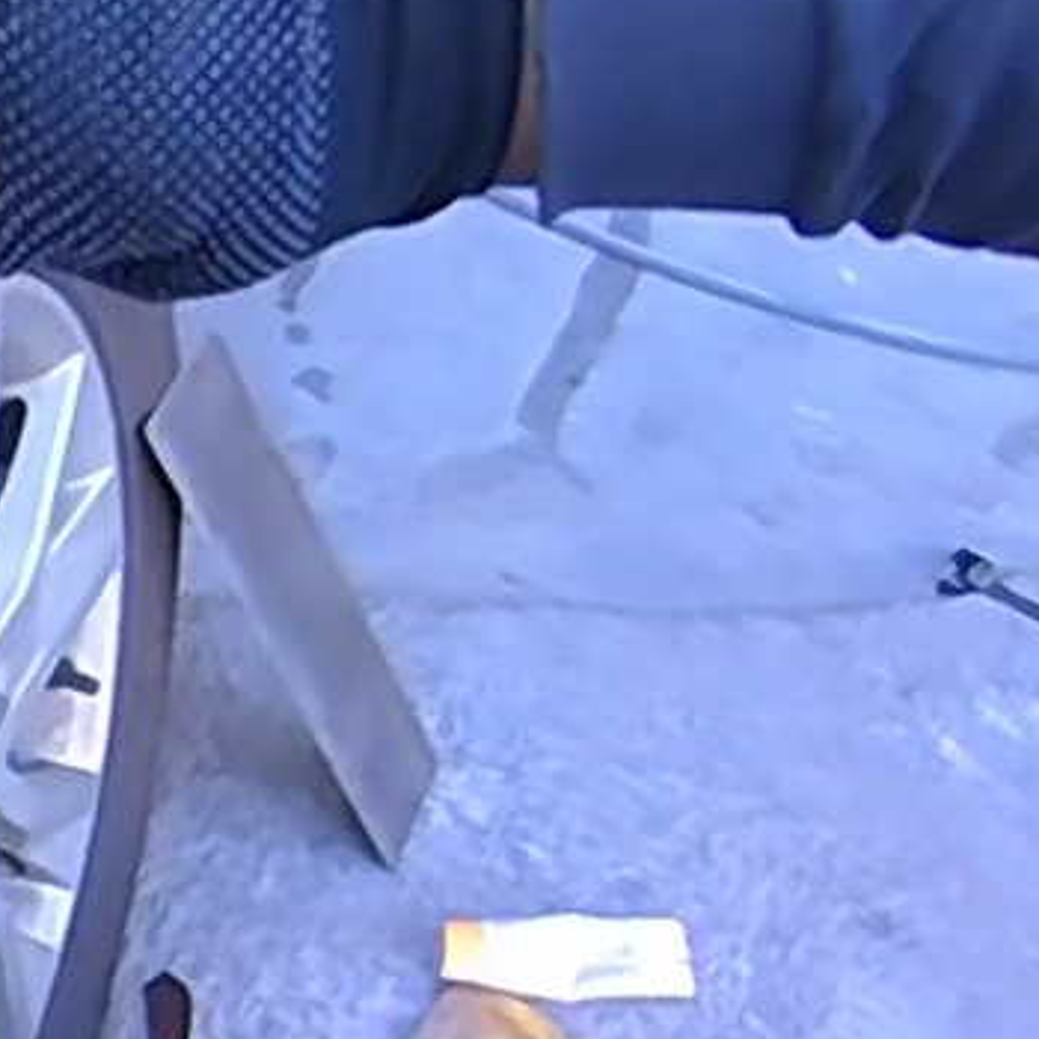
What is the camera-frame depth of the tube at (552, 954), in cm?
107.1
